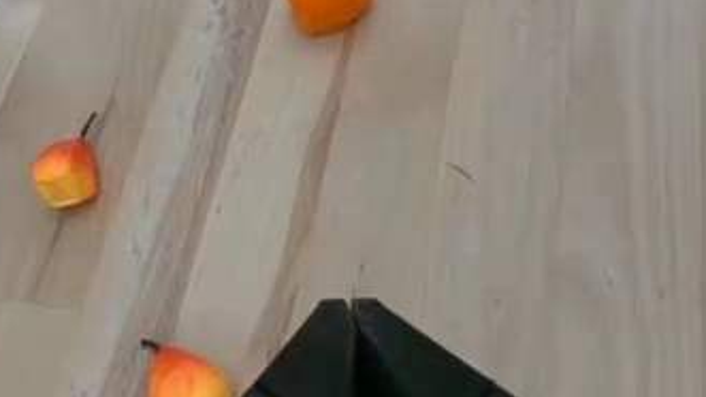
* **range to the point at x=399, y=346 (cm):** 8.6
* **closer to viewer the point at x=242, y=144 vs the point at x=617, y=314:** point at x=617, y=314
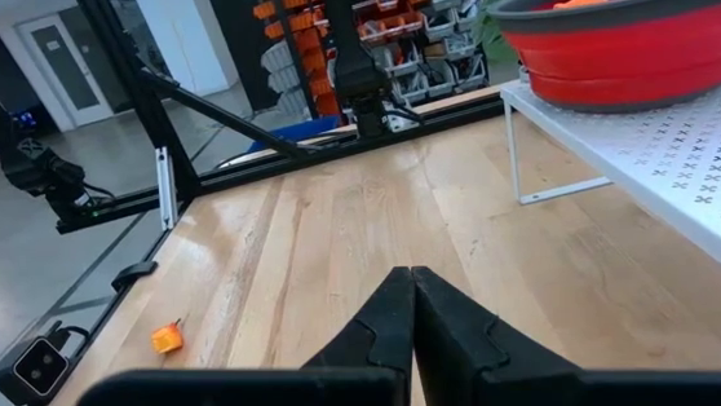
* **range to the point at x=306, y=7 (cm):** 247.0
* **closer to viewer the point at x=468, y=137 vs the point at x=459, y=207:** point at x=459, y=207
